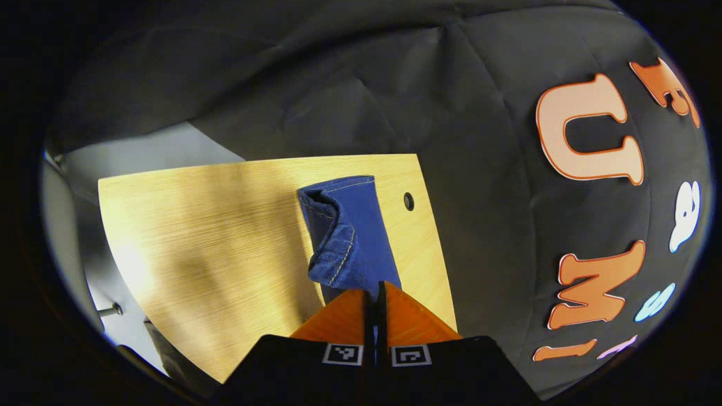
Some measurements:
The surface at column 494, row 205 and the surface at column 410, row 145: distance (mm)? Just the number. 358
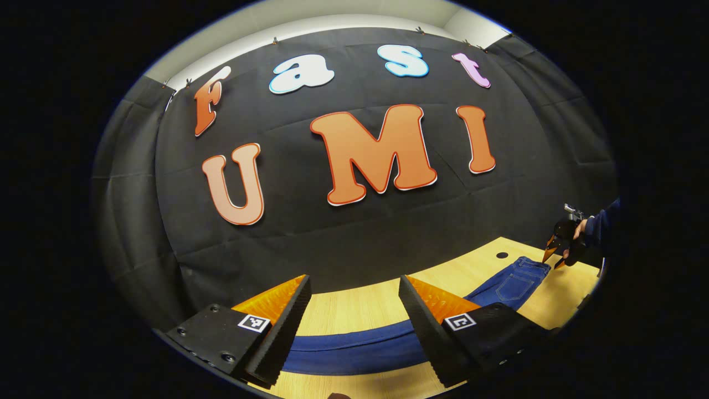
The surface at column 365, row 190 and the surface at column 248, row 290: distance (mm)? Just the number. 724
